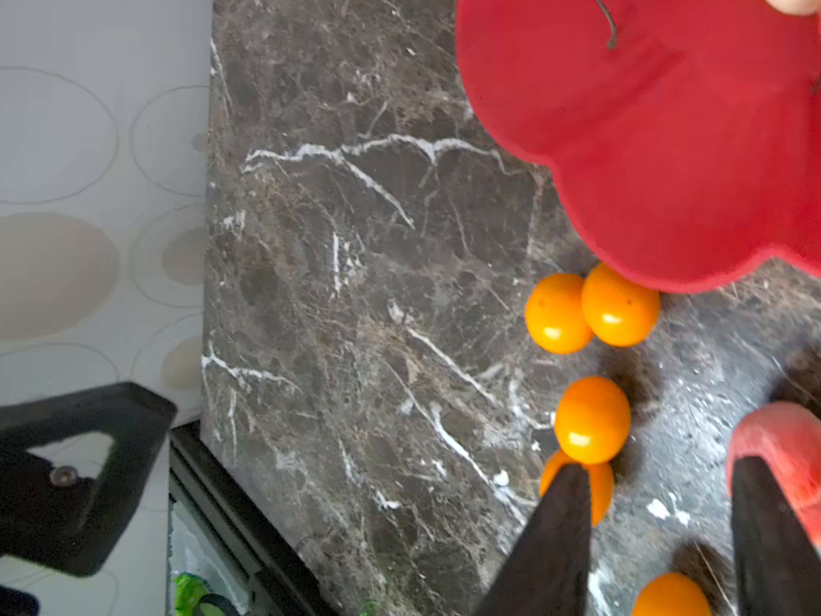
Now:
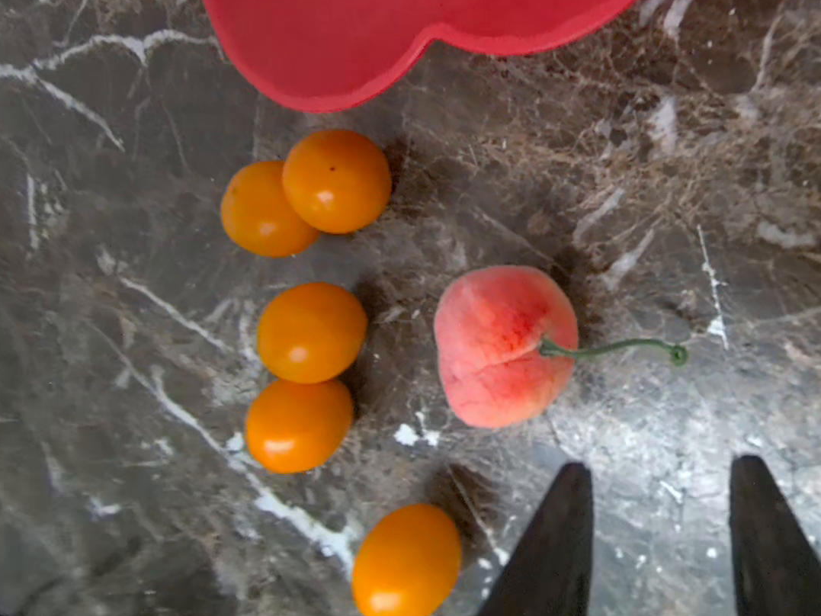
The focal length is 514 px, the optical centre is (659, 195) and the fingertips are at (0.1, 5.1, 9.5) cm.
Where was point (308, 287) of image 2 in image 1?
[588, 384]
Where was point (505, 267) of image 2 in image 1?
[780, 407]
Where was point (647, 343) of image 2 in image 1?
out of view
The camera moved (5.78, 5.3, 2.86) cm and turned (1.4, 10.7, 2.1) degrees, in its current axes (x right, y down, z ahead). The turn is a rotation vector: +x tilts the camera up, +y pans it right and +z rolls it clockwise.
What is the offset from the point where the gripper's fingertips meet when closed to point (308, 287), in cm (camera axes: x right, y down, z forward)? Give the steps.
In image 1: (588, 384)
Lens distortion: small
Corrected for the turn = (588, 384) rotated by (-1.4, -10.7, -2.1) degrees = (493, 412)
Disparity in x = 493 - 308 = 185 px
Pixels from centre = 493 - 659 = -166 px
Depth = (focal length * move right - pixels from centre * move ahead) / disparity = (514 * 5.78 - (-166) * 2.86) / 185 = (2970.92 - (-474.76)) / 185 = 3445.68 / 185 = 18.6 cm
Right of the camera ~ -12.8 cm
Down from the camera ~ 3.1 cm
Offset = (right, down, depth) - fingertips = (-12.8, 3.1, 18.6) - (0.1, 5.1, 9.5) = (-12.9, -2.0, 9.1) cm
Between the fingers? no
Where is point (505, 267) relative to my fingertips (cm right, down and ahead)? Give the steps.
In image 1: (780, 407)
Lens distortion: small
Corrected for the turn = (780, 407) rotated by (-1.4, -10.7, -2.1) degrees = (690, 413)
Disparity in x = 690 - 505 = 185 px
Pixels from centre = 690 - 659 = 31 px
Depth = (focal length * move right - pixels from centre * move ahead) / disparity = (514 * 5.78 - 31 * 2.86) / 185 = (2970.92 - 88.66) / 185 = 2882.26 / 185 = 15.6 cm
Right of the camera ~ -4.7 cm
Down from the camera ~ 2.0 cm
Offset = (right, down, depth) - fingertips = (-4.7, 2.0, 15.6) - (0.1, 5.1, 9.5) = (-4.8, -3.1, 6.1) cm
Between the fingers? no
